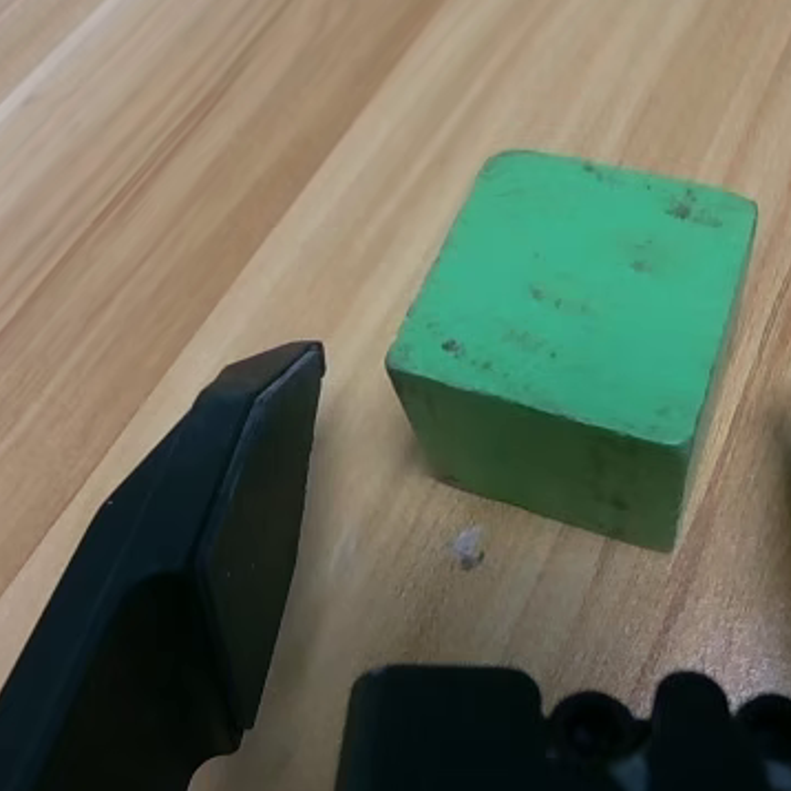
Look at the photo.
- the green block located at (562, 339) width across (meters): 0.038
